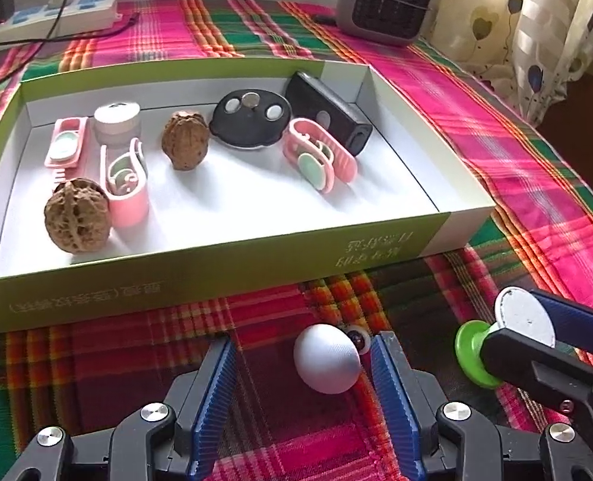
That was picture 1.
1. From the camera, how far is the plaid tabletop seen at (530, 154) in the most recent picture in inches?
12.2 inches
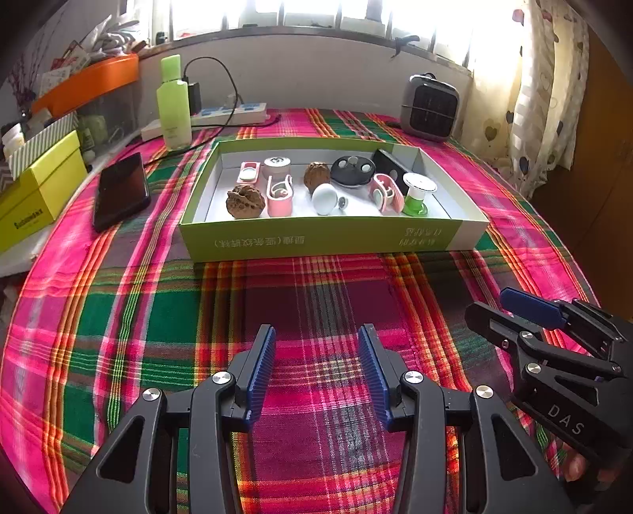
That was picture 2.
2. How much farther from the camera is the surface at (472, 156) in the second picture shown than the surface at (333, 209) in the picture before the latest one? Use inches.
8.3 inches
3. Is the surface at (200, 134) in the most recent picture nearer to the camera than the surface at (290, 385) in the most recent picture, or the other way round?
the surface at (290, 385) in the most recent picture
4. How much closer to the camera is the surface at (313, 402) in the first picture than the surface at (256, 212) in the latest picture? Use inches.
2.2 inches
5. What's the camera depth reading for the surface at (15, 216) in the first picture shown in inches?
5.5 inches
